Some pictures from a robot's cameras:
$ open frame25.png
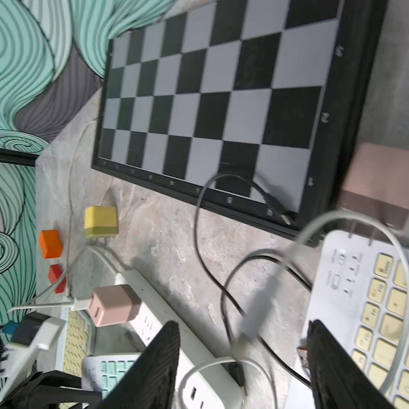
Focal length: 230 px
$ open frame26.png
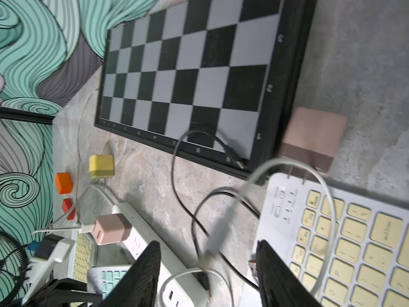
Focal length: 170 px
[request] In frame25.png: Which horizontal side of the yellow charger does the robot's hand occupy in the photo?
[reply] Right
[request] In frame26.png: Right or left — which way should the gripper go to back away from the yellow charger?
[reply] Right
